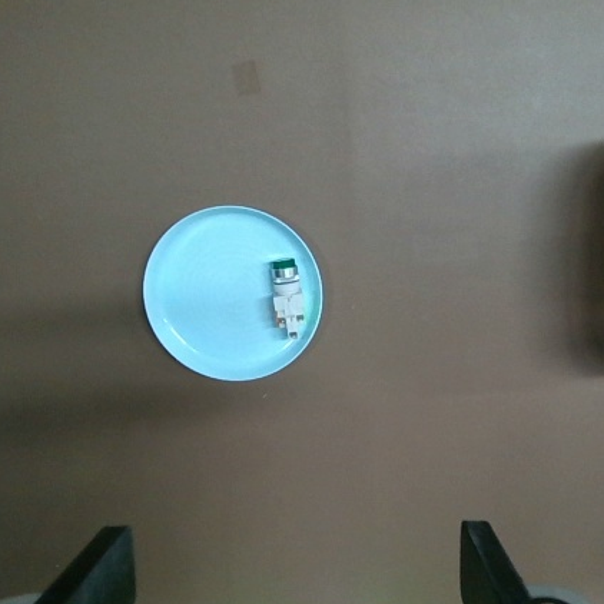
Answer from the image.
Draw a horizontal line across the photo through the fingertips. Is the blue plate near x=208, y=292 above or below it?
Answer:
Above
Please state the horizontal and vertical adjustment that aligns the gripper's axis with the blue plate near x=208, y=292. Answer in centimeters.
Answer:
Left 12.5cm, then up 6.1cm
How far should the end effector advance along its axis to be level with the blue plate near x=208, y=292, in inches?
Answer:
About 16.8in
